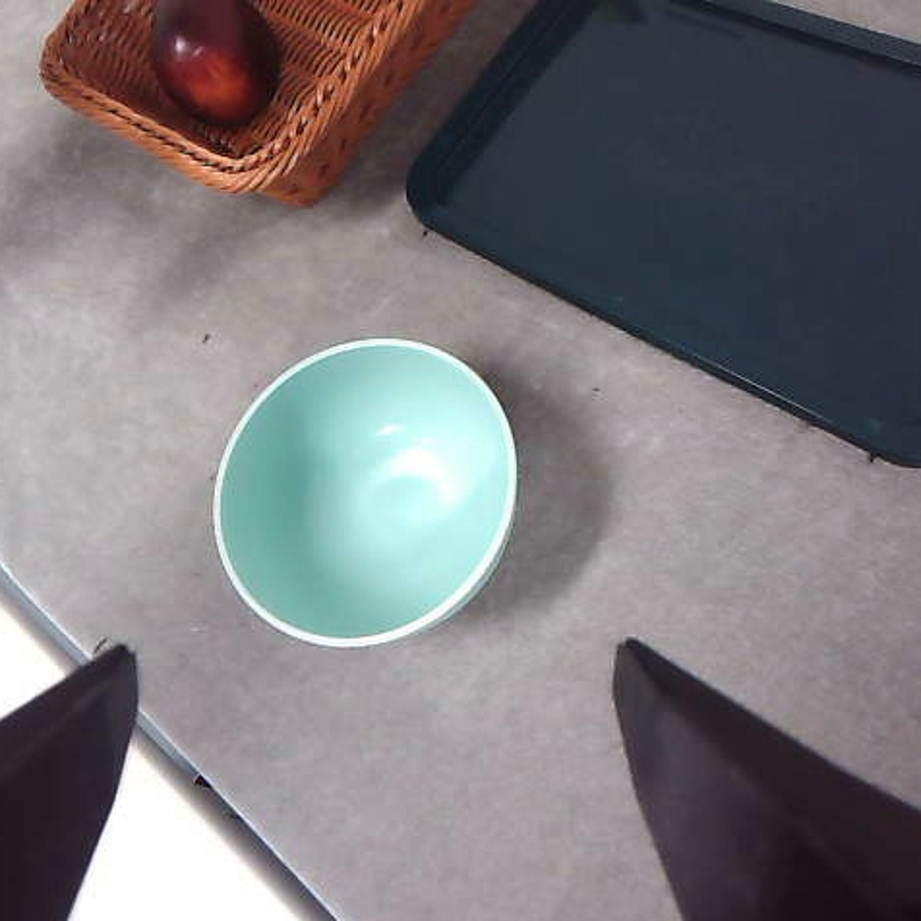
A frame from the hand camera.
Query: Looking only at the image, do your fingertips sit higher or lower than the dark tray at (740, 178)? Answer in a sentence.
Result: In the image, the fingertips appear lower than the dark tray at (740, 178).
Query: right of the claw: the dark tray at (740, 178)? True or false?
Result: True.
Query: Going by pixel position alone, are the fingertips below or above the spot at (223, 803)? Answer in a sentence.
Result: The fingertips appear above the spot at (223, 803) in the photo.
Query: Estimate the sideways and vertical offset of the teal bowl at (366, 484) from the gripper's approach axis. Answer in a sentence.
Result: In the gripper's frame, pointing the fingers straight at the teal bowl at (366, 484) calls for a shift of 0.4cm to the left and 7.5cm down.
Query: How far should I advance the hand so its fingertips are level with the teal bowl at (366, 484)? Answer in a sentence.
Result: Along the tool axis, the teal bowl at (366, 484) sits beyond the tool tip by 24.8cm.
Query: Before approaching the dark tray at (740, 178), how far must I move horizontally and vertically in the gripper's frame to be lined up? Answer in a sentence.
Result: In the gripper frame, pointing the fingers straight at the dark tray at (740, 178) calls for a shift of 15.4cm to the right and 5.0cm up.
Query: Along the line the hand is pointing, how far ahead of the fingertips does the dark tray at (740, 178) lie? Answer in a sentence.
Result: The gripper's remaining advance to be level with the dark tray at (740, 178) is 28.5cm.
